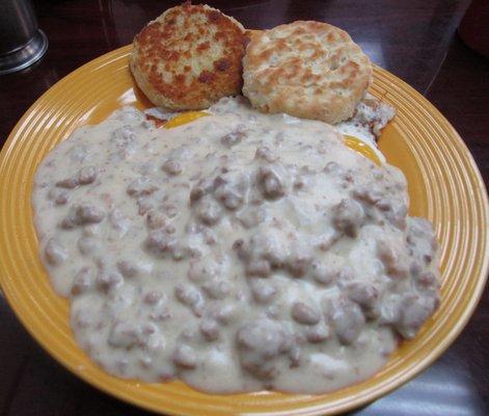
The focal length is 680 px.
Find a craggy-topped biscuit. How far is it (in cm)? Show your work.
Position in the image: (305, 72)
Edges: (243, 63), (371, 79)
Apparent size = √((371 − 243)² + (79 − 63)²) = 129 px
Real size ≈ 8.0 cm
Depth = focal length × real size ÷ apparent size = 680 × 8.0 ÷ 129 = 42.2 cm
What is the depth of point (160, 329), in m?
0.341
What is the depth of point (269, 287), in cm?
34.2
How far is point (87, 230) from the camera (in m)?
0.368
